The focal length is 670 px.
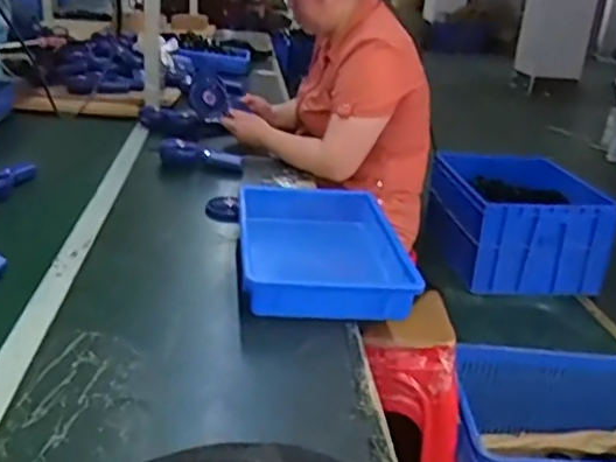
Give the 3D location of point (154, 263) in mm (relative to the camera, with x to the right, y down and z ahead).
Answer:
(-233, 49, 1003)

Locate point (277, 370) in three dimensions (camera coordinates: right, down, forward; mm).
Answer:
(-38, 170, 810)

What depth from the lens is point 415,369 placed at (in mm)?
1212

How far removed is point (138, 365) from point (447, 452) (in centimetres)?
73.5

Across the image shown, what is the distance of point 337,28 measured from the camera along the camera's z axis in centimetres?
144.5

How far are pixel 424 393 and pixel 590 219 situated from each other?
1.36 m

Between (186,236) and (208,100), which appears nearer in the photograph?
(186,236)

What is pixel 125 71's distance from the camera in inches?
77.40

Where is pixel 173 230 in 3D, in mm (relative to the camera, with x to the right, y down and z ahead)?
(-231, -1, 1132)

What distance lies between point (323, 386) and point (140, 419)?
217 mm

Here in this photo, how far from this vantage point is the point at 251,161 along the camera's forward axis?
1.43m

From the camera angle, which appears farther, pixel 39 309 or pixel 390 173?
pixel 390 173

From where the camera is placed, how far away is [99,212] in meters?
1.13

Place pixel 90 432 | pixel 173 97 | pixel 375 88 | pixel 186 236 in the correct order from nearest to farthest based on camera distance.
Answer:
pixel 90 432
pixel 186 236
pixel 375 88
pixel 173 97

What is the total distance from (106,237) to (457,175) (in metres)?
1.82

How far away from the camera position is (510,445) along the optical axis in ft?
5.51

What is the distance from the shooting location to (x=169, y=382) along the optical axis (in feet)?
2.43

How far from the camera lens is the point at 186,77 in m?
2.12

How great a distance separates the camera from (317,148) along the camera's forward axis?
4.744 ft

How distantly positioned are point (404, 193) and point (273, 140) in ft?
1.05

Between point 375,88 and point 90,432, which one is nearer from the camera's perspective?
point 90,432

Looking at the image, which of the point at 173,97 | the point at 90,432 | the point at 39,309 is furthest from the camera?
the point at 173,97

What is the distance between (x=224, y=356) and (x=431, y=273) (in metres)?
1.74
